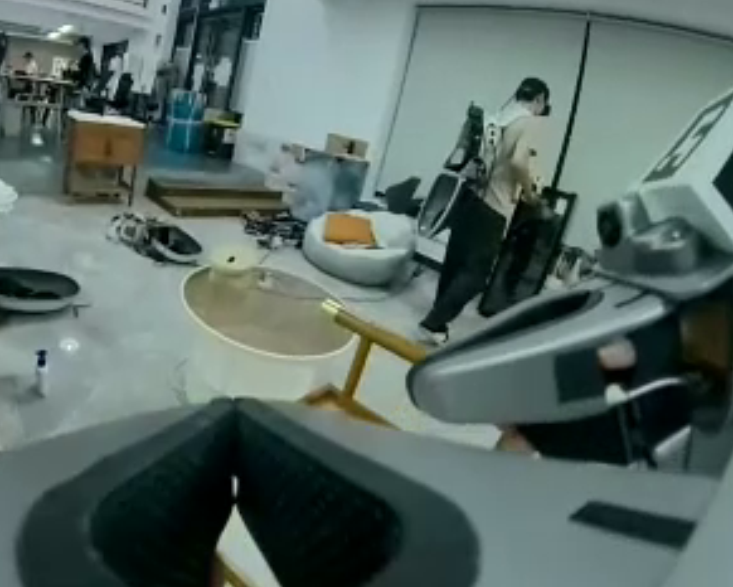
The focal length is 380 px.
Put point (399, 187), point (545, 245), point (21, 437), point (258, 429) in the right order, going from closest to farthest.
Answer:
point (258, 429) < point (21, 437) < point (545, 245) < point (399, 187)

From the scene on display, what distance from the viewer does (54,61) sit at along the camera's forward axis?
13.130ft

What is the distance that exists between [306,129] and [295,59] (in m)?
0.94

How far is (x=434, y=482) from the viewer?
0.07m

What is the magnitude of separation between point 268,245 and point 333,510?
3.02 m

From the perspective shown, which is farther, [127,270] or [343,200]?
[343,200]

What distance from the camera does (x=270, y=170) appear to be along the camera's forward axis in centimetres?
434.7

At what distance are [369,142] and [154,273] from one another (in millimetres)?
2797

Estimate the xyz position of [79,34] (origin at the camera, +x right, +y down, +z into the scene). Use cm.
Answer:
(-456.9, -435.9, 413.9)

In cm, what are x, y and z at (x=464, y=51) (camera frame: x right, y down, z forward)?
(110.0, -226.1, 339.5)

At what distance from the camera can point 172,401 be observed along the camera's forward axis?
4.127 ft

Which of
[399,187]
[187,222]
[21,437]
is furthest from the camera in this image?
[399,187]

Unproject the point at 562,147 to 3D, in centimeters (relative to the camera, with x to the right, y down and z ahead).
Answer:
(174.4, -115.3, 318.9)

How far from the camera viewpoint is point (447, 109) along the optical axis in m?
3.62

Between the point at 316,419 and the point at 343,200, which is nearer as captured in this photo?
the point at 316,419

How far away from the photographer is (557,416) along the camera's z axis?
0.470ft

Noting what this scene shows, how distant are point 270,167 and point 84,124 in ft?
7.96

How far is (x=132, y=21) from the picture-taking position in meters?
4.66

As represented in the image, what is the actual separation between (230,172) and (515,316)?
459.3 centimetres

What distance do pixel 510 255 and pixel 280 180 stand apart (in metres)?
2.66

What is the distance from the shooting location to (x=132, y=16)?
15.142 feet

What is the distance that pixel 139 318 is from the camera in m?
1.58

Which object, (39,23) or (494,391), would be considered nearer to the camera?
(494,391)
